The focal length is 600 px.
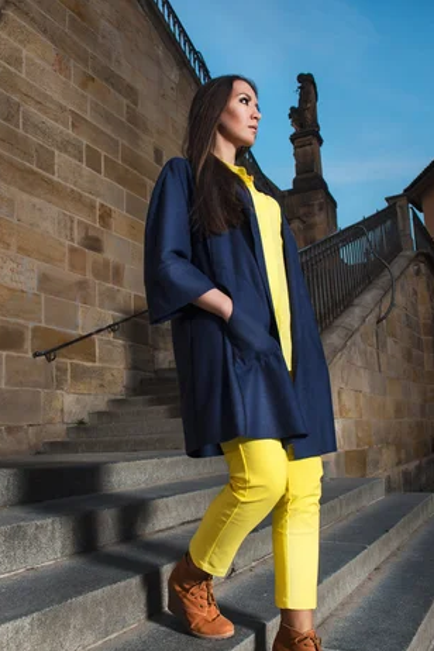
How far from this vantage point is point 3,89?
5831 millimetres

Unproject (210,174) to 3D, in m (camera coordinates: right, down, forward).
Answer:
(-0.02, -0.47, 1.88)

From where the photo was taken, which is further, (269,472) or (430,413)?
(430,413)

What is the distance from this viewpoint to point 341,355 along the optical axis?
651cm

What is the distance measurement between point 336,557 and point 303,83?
41.4 ft

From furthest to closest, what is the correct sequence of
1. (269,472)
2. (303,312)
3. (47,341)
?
(47,341)
(303,312)
(269,472)

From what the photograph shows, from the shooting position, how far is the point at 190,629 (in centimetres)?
183

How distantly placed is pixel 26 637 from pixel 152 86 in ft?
26.2

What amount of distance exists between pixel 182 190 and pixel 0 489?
169 centimetres

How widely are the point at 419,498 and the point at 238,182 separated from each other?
3.94m

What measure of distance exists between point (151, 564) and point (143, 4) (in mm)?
8224

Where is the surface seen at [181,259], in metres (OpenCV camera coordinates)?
(-0.10, -0.19, 1.74)

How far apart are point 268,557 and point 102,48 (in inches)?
259

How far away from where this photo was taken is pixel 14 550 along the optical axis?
2.05m

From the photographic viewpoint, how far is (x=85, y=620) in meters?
1.72

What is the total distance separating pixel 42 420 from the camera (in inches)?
225

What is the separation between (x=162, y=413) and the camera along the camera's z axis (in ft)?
18.9

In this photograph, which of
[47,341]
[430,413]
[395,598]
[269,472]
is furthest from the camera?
[430,413]

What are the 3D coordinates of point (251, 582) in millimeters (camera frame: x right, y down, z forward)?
(146, 1087, 2490)

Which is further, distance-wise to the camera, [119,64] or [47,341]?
[119,64]

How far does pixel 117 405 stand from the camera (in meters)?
6.44

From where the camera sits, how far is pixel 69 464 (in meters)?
3.42

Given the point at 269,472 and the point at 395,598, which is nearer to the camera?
the point at 269,472
